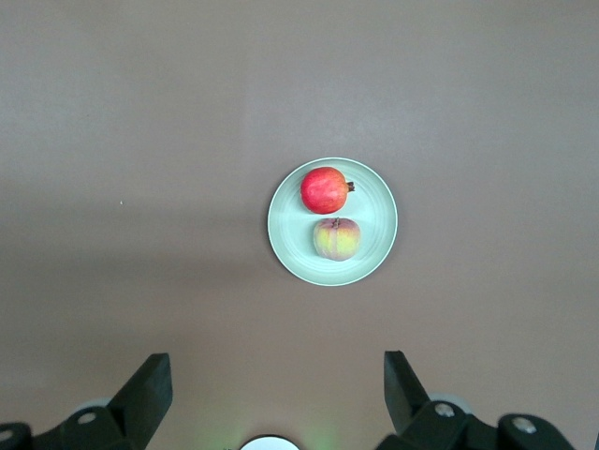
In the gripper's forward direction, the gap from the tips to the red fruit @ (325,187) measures 40.2 cm.
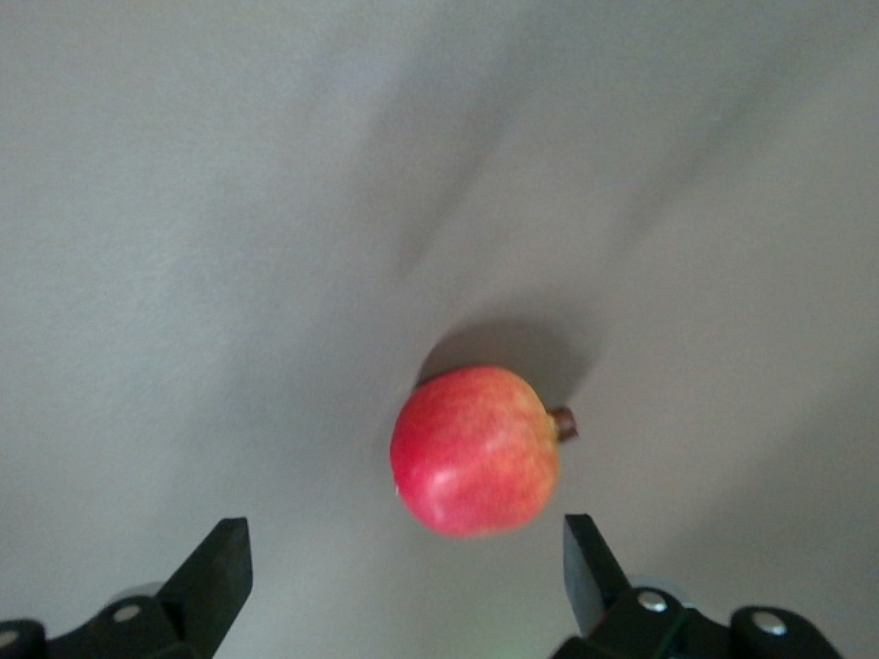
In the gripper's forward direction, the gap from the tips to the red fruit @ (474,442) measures 5.1 cm.
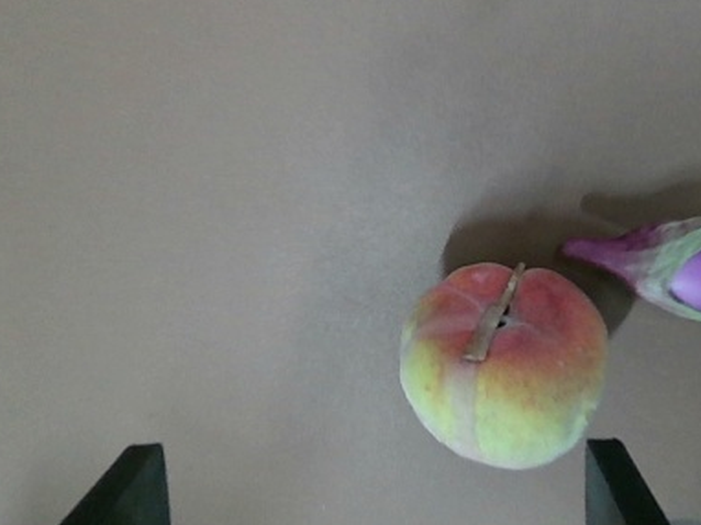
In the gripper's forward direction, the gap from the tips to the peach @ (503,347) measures 7.1 cm.
